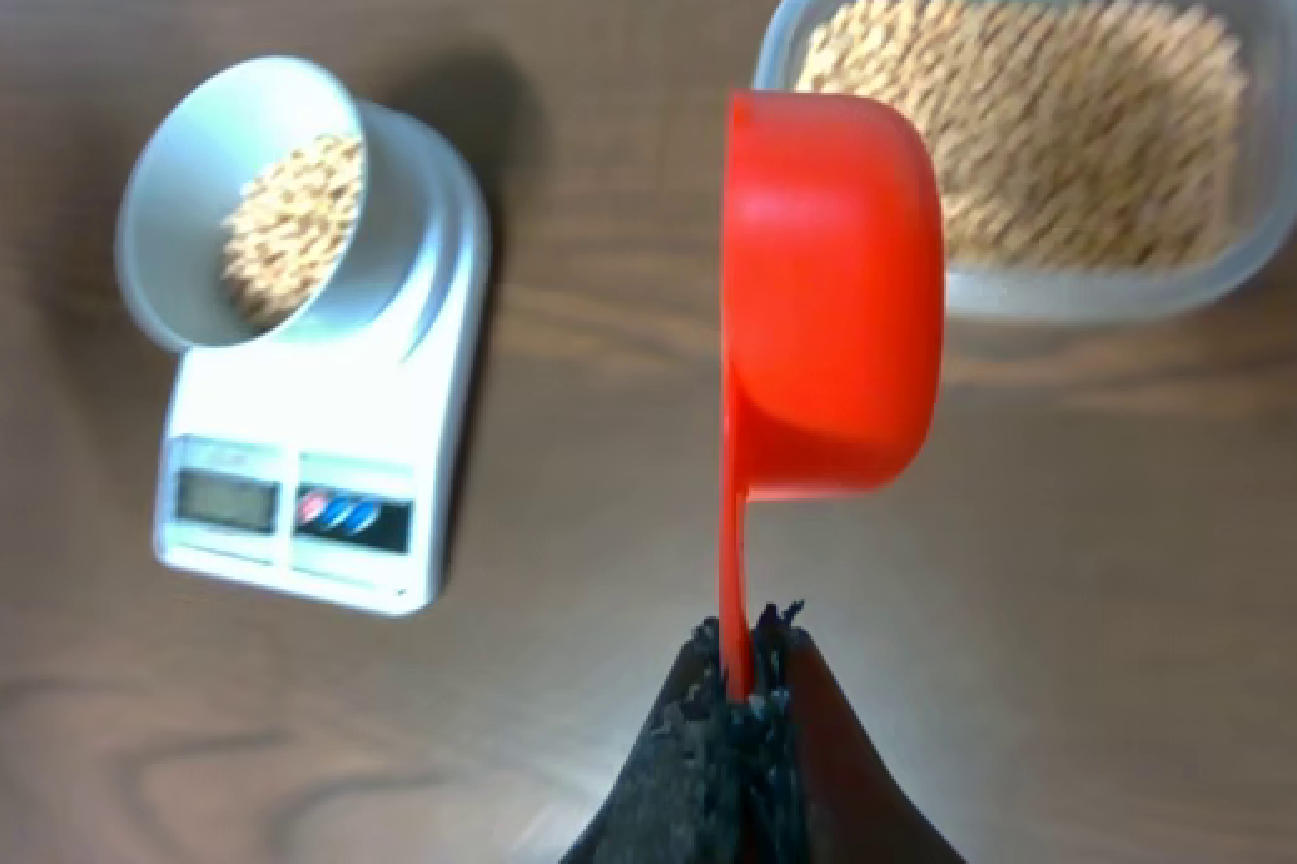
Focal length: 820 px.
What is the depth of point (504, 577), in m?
0.348
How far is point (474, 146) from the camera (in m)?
0.388
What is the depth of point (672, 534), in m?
0.329
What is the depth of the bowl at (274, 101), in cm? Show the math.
Physical size ≈ 12.3 cm
Edge pixels: (122, 211), (419, 189)
Size in the image = sqrt((419 - 122)^2 + (211 - 189)^2) = 298 px
Depth = focal length * physical size / size in the image = 820 * 12.3 / 298 = 33.8 cm
